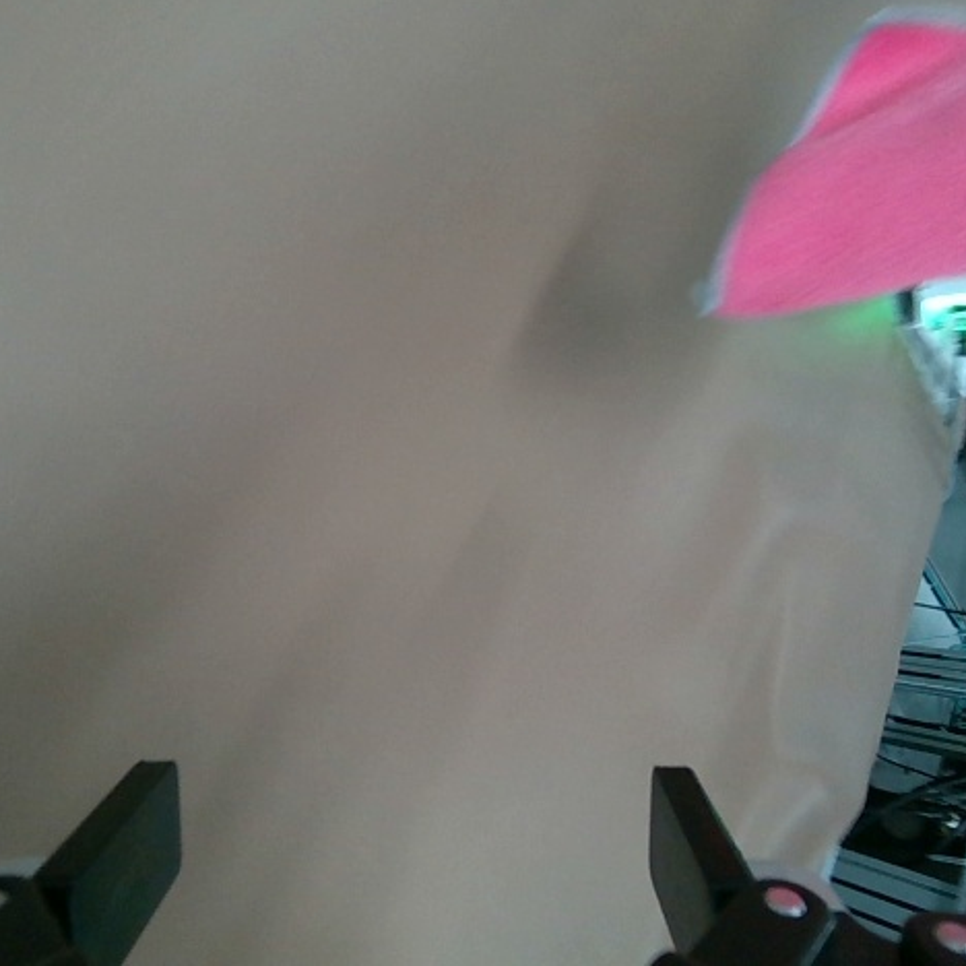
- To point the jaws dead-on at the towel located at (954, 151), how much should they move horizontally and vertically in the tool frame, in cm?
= 21.4 right / 18.5 up
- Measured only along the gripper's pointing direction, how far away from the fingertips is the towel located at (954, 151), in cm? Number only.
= 18.6
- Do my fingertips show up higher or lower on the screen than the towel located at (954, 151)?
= lower
